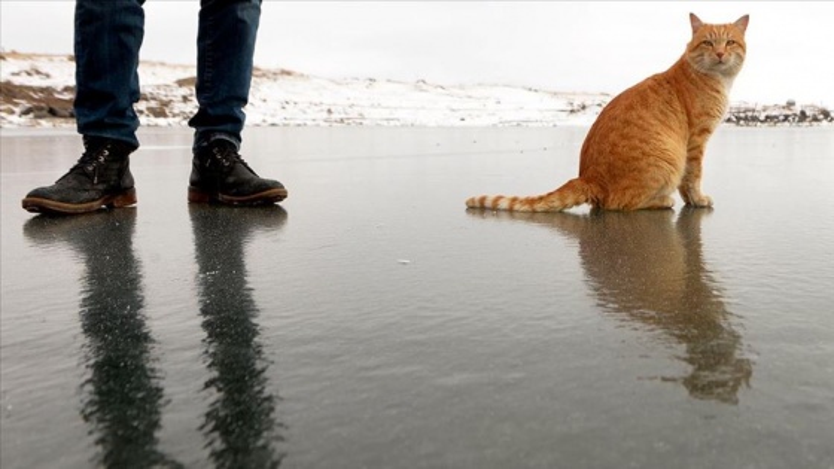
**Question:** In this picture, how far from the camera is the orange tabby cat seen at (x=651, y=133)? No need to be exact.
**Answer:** 223 centimeters

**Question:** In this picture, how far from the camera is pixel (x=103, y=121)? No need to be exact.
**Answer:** 212 centimeters

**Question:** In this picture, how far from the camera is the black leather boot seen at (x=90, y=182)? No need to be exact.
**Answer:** 209 centimeters

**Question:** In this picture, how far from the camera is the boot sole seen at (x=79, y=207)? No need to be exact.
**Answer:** 206 centimeters

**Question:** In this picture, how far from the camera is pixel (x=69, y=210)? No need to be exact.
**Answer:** 205 centimeters

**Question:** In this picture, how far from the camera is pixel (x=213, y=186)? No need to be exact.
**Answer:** 229 centimeters

